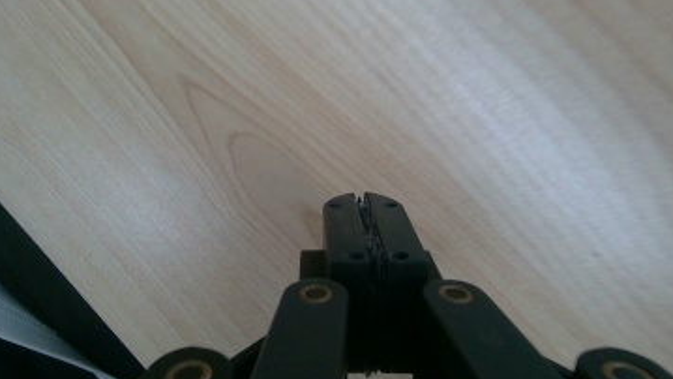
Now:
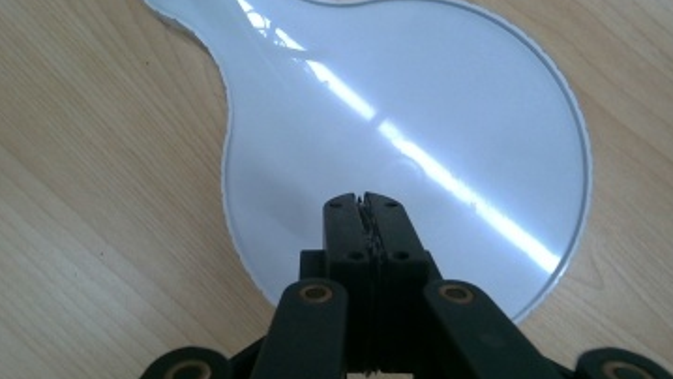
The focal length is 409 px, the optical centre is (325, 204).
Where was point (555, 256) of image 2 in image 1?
out of view
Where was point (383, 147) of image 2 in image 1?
out of view
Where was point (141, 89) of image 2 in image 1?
out of view
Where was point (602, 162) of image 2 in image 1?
out of view
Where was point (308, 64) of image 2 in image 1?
out of view
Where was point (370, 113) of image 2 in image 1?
out of view
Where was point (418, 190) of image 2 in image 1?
out of view
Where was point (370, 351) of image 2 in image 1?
on the gripper
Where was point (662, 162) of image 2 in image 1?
out of view
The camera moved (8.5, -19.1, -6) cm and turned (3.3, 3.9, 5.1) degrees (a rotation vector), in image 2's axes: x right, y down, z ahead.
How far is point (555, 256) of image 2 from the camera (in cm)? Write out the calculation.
In image 1: out of view, so can't triangulate
Estimated depth ~ 18.7 cm
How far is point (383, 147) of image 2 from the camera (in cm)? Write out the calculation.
In image 1: out of view, so can't triangulate
Estimated depth ~ 19.2 cm
